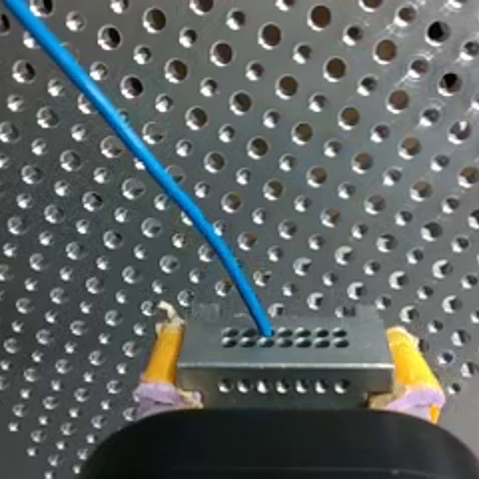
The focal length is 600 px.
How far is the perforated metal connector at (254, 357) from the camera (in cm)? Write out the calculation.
True size ≈ 3.9 cm
Edges: (182, 356), (390, 359)
Apparent size = sqrt((390 - 182)^2 + (359 - 356)^2) = 208 px
Depth = focal length * true size / apparent size = 600 * 3.9 / 208 = 11.2 cm
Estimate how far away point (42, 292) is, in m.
0.30
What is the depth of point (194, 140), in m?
0.26
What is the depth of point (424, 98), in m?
0.24
